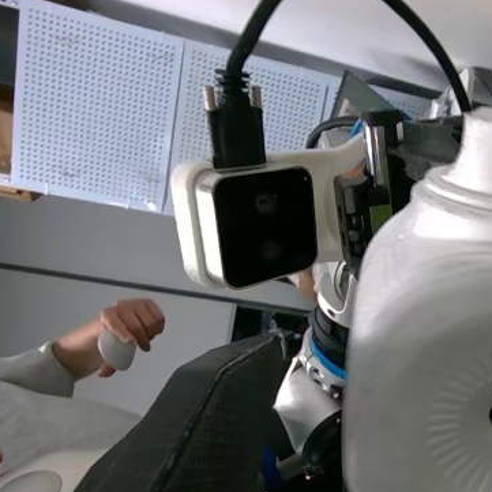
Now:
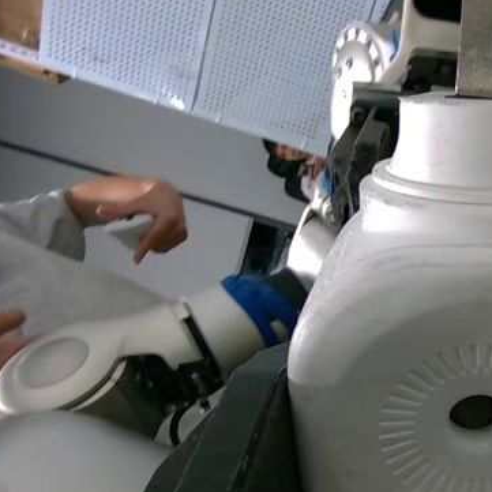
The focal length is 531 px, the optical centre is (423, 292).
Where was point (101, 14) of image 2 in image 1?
[69, 132]
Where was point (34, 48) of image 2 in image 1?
[6, 171]
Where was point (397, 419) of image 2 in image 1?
moved
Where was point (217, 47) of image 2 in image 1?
[182, 149]
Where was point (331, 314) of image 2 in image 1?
moved
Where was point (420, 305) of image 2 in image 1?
moved
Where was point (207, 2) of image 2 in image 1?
[169, 109]
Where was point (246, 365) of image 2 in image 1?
on the gripper
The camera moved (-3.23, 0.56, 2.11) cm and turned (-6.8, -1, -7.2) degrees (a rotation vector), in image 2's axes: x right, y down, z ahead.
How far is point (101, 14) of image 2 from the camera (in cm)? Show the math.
In image 1: (69, 132)
Lens distortion: too large to triangulate
Depth ≈ 127.0 cm
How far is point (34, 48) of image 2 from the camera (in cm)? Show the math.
In image 1: (6, 171)
Lens distortion: too large to triangulate
Depth ≈ 127.8 cm
